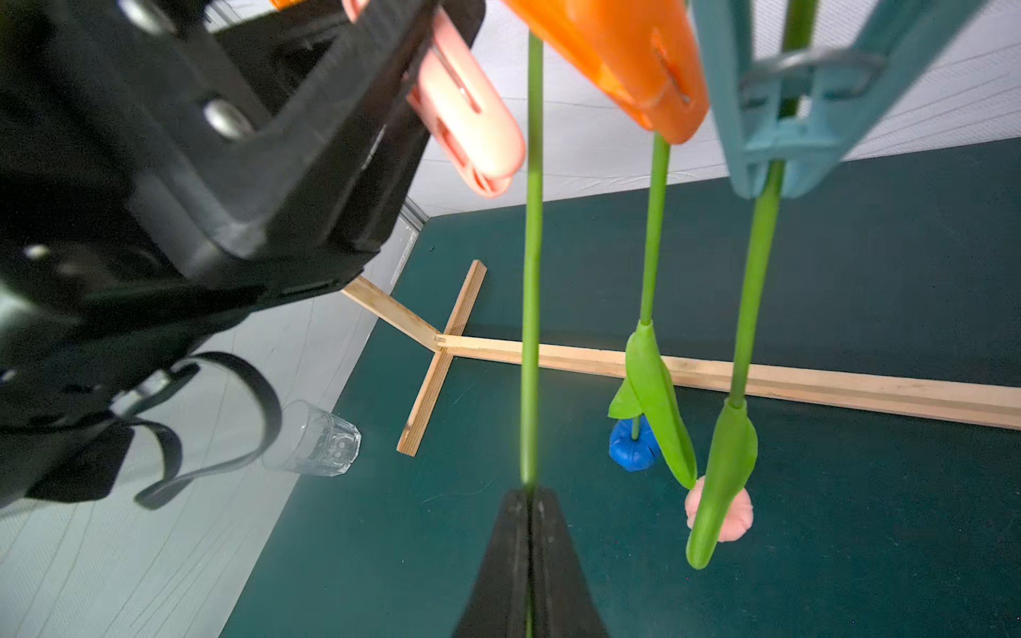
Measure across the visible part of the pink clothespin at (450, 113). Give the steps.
Physical size ≈ 1.9 cm
Edges: (427, 128), (493, 86)
Size in the image = √((493 − 427)² + (128 − 86)²) = 78 px
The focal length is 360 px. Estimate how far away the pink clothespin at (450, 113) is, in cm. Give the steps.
Distance = focal length × physical size / size in the image = 360 × 1.9 / 78 = 8.8 cm
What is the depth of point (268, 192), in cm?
6.8
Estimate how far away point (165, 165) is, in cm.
6.6
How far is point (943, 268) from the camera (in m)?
0.29
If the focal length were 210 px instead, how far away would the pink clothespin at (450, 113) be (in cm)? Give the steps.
Distance = focal length × physical size / size in the image = 210 × 1.9 / 78 = 5.1 cm
